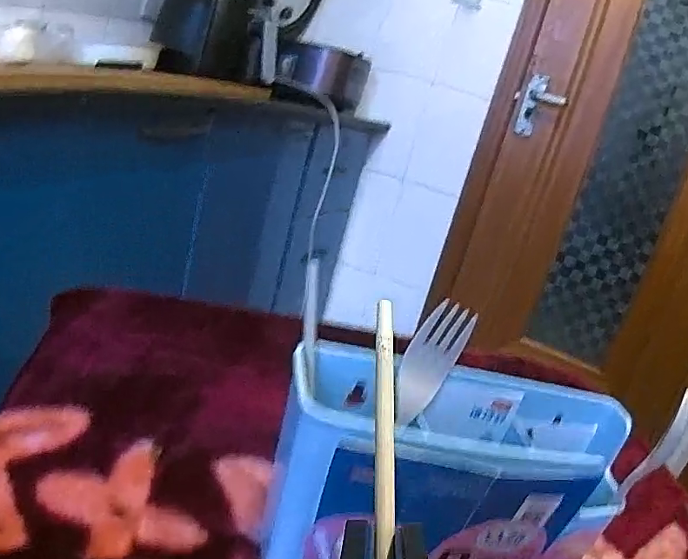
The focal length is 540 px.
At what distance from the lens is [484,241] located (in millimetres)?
1466

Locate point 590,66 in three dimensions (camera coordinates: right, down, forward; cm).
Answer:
(62.9, -60.6, 125.9)

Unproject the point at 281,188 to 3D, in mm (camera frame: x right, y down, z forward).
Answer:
(-133, -197, 1132)

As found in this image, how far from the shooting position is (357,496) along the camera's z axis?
0.671 feet

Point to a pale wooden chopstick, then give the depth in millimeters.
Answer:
(384, 447), 128 millimeters

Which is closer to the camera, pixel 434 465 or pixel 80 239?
pixel 434 465

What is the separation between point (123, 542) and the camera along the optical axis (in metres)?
0.253

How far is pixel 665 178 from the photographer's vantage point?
125.7cm

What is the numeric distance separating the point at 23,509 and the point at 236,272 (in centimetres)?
84.2

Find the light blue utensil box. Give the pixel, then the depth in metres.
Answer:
(445, 490), 0.202 metres

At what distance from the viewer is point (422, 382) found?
0.262 metres

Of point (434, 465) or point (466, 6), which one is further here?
point (466, 6)

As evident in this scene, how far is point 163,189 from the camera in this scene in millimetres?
772

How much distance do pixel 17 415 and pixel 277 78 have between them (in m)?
1.119

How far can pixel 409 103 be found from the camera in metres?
1.486

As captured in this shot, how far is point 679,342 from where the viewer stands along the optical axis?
131.3 cm

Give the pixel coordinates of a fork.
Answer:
(434, 360)

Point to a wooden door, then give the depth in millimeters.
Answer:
(645, 134), 1253 millimeters

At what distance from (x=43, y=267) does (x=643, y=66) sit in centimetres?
142.7

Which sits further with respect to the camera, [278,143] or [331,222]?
[331,222]

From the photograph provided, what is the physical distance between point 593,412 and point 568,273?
1.222 meters
